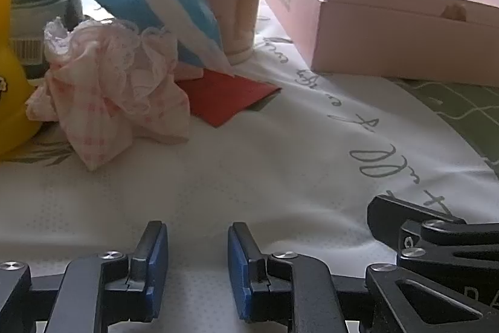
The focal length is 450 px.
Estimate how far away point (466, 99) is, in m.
0.28
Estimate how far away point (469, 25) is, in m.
0.29
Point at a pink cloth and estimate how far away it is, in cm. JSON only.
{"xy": [113, 85], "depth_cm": 19.2}
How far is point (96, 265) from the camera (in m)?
0.10
